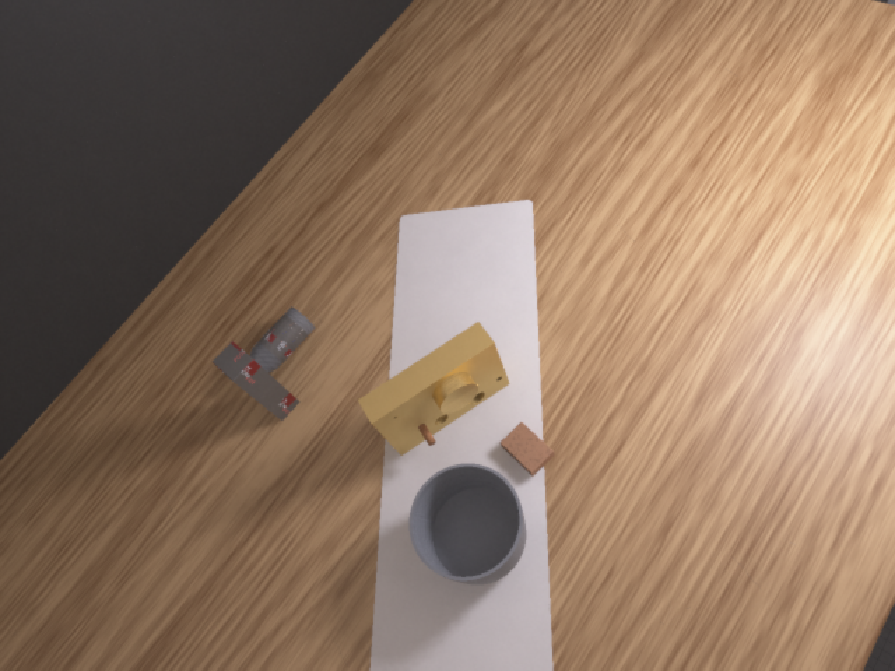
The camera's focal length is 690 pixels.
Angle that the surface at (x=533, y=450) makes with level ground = 0 deg
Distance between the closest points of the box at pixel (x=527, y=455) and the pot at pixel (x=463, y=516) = 0.04 m
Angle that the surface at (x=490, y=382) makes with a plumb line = 0 deg
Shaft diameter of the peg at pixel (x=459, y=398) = 0.05 m
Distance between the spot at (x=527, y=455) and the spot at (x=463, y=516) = 0.11 m
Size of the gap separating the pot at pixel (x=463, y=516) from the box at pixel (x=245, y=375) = 0.25 m
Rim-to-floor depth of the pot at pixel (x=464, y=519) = 0.07 m
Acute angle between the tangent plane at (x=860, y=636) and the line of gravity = 90 deg
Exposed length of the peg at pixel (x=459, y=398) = 0.02 m
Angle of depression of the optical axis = 60 deg
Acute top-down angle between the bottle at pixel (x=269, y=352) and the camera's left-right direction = 49 deg
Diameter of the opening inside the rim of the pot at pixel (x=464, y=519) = 0.12 m
